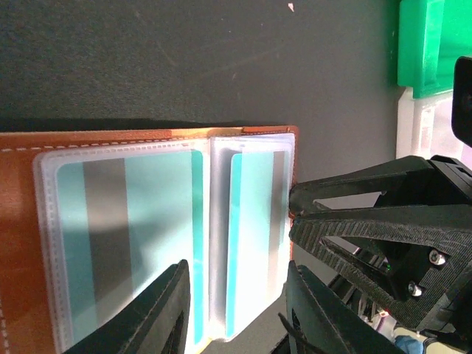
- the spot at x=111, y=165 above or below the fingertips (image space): above
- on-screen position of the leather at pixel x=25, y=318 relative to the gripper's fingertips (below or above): below
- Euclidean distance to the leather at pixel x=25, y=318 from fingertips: 6.0 cm
